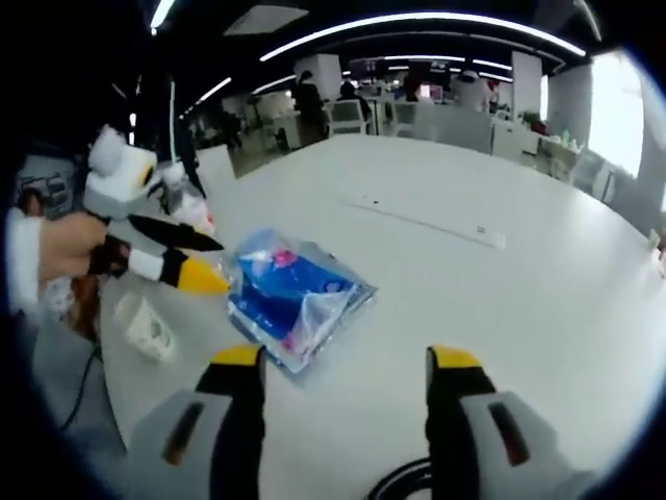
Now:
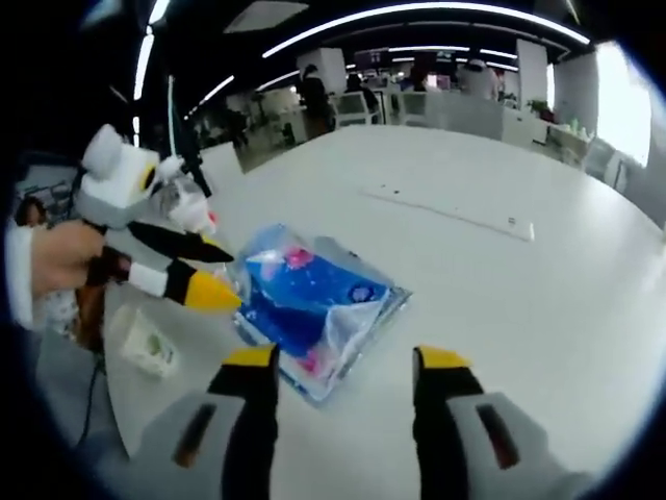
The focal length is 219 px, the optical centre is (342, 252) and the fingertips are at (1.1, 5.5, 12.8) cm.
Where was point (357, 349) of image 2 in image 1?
[329, 332]
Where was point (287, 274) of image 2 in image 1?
[275, 272]
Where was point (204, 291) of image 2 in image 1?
[195, 275]
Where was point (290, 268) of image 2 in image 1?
[277, 266]
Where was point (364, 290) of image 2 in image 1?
[336, 284]
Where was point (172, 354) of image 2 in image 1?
[170, 339]
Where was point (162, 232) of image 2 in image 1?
[159, 224]
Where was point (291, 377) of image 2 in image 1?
[274, 355]
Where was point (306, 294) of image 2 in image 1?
[289, 287]
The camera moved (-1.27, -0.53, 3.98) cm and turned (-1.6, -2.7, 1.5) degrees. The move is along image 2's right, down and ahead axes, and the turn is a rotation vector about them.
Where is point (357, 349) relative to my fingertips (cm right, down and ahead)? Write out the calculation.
Same point in image 1: (329, 332)
Lens distortion: too large to triangulate
Depth by eye ≈ 14.8 cm
Right of the camera ≈ 1.0 cm
Down from the camera ≈ 7.0 cm
From the fingertips = (right, down, depth) - fingertips = (1.0, 7.0, 14.8) - (1.1, 5.5, 12.8) = (-0.1, 1.5, 2.0) cm
Between the fingers? no
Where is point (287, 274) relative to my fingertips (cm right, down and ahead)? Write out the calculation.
Same point in image 1: (275, 272)
Lens distortion: small
Without the rotation = (275, 272) rotated by (1.6, 2.7, -1.5) degrees = (287, 267)
Disparity in y = 267 - 274 = -7 px, too small to triangulate
Depth by eye ≈ 20.2 cm
Right of the camera = (x - centre x) · depth / focal length = (287 - 342) · 20.2 / 219 = -5.1 cm
Down from the camera = (y - centre y) · depth / focal length = (274 - 252) · 20.2 / 219 = 2.0 cm
From the fingertips = (right, down, depth) - fingertips = (-5.1, 2.0, 20.2) - (1.1, 5.5, 12.8) = (-6.2, -3.5, 7.4) cm
Between the fingers? no
